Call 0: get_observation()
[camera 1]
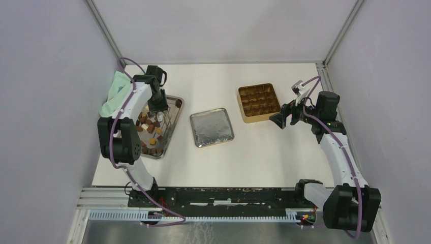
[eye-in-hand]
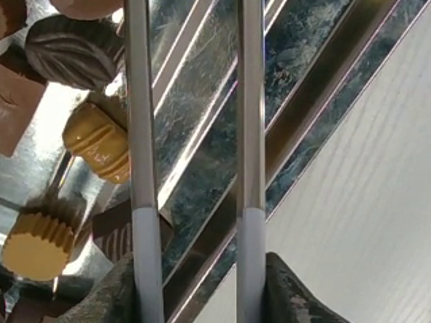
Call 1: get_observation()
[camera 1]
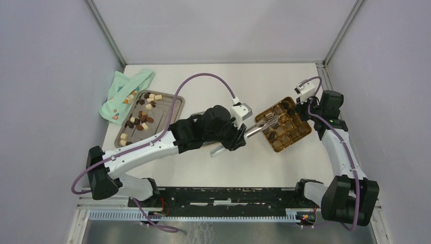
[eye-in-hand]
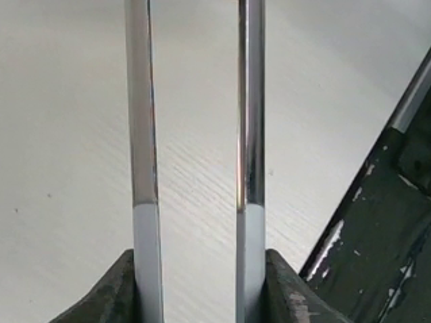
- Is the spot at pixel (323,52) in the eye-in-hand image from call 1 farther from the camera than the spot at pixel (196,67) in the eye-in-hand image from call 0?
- Yes.
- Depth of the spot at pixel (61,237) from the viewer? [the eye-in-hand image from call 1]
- 34.6 cm.
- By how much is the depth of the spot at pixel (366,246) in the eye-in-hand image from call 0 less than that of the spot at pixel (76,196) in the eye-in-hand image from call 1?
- 8.4 cm.
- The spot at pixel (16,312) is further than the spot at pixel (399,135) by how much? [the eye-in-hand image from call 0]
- 4.1 cm.
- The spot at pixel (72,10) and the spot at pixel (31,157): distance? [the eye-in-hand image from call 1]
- 9.4 cm.
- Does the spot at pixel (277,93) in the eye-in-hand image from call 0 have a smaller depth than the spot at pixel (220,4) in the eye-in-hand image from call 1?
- Yes.
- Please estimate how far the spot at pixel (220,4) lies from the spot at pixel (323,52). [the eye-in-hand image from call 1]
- 7.8 cm.
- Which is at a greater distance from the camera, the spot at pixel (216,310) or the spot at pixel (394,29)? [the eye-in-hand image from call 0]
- The spot at pixel (216,310).
